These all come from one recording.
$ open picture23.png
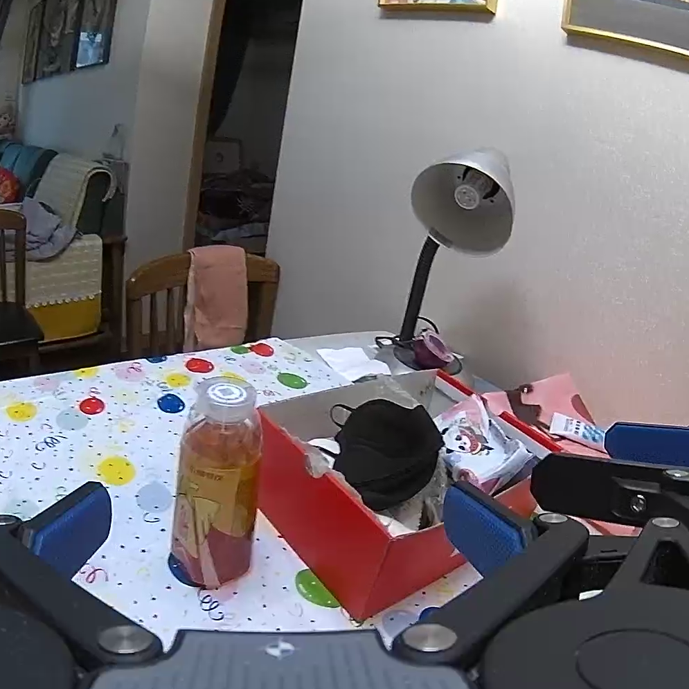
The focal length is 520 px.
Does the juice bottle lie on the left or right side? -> left
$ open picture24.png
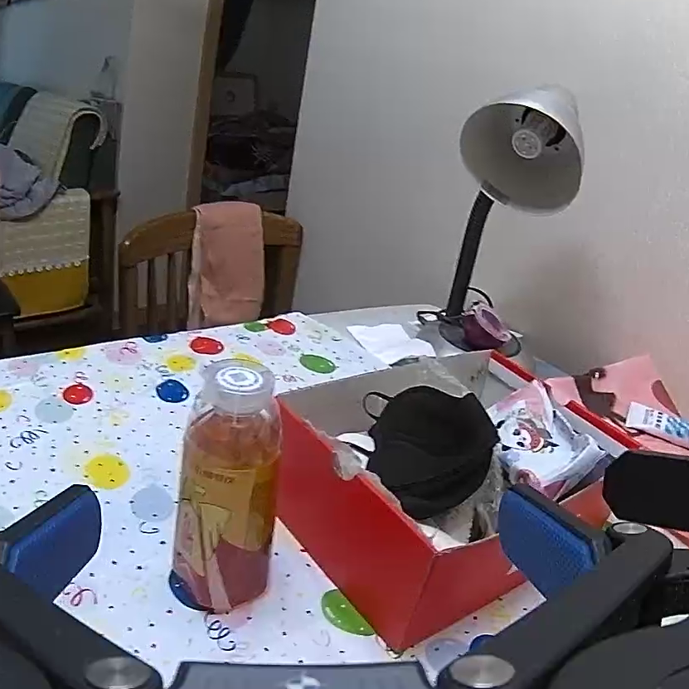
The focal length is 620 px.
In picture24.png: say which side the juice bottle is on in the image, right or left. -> left
